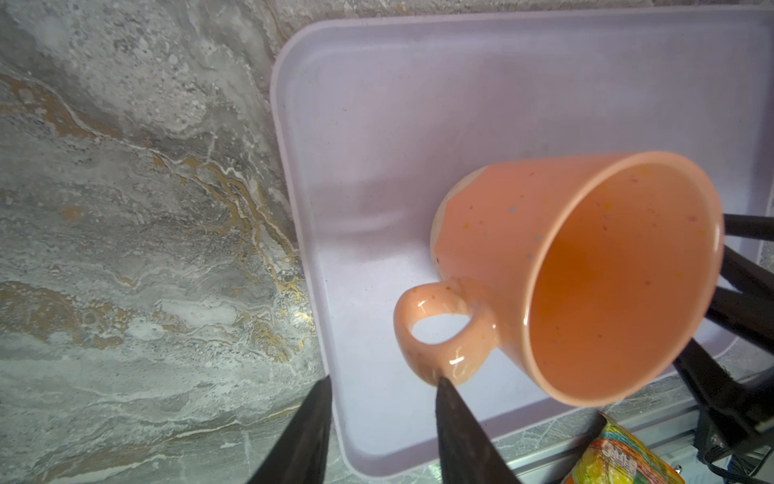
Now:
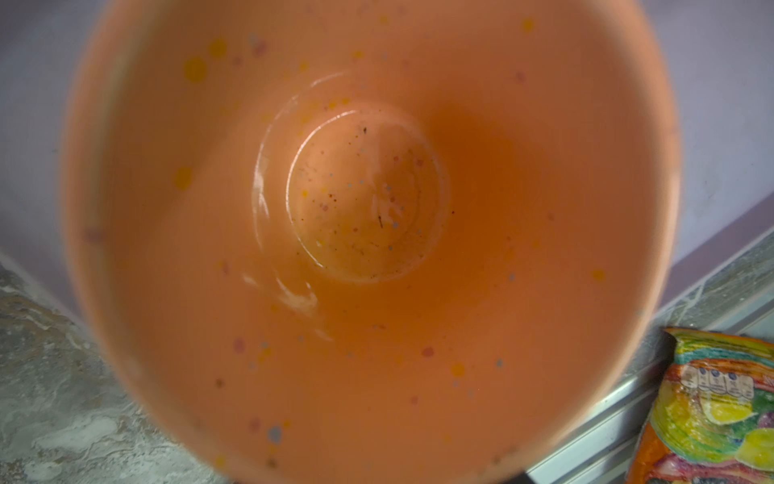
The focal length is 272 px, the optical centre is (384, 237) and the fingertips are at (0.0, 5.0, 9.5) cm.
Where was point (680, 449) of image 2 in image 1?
out of view
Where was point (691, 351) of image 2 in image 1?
[612, 432]
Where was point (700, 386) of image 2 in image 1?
[611, 457]
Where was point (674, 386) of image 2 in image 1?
[596, 452]
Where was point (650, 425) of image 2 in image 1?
[571, 477]
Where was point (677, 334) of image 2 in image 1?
[607, 418]
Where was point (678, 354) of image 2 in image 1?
[605, 431]
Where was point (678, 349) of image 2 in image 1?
[606, 427]
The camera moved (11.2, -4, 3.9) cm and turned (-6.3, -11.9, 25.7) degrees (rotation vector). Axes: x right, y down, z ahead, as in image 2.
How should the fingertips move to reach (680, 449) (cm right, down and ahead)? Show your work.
Same point in image 1: out of view, so can't triangulate
Estimated depth ≈ 16.5 cm
Right of the camera ≈ 18.1 cm
Down from the camera ≈ 12.1 cm
From the fingertips = (right, down, depth) - fingertips = (18.1, 12.1, 16.5) - (0.0, 5.0, 9.5) = (18.1, 7.1, 7.0) cm
Would closing now pinch that exact spot? no
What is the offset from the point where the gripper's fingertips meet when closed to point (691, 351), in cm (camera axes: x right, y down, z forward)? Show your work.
Same point in image 1: (612, 432)
Lens distortion: small
Corrected for the turn = (612, 432) rotated by (6.3, 11.9, -25.7) degrees = (787, 283)
Disparity in x = 787 - 691 = 96 px
Pixels from centre = 787 - 384 = 403 px
Depth = (focal length · move right - pixels from centre · move ahead) / disparity = (272 · 11.2 - 403 · 3.9) / 96 = (3046.4 - 1571.7) / 96 = 1474.7 / 96 = 15.4 cm
Right of the camera ≈ 17.5 cm
Down from the camera ≈ 6.1 cm
From the fingertips = (right, down, depth) - fingertips = (17.5, 6.1, 15.4) - (0.0, 5.0, 9.5) = (17.5, 1.1, 5.9) cm
Would closing now pinch that exact spot? no
